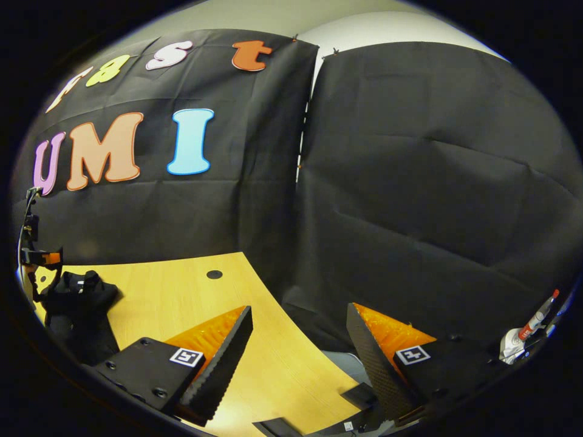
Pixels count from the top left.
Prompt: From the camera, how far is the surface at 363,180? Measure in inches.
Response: About 28.5 in

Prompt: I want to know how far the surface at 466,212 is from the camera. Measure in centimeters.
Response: About 42.1 cm

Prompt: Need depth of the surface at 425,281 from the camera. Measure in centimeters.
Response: About 53.0 cm

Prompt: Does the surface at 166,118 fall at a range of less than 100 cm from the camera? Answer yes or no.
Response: Yes

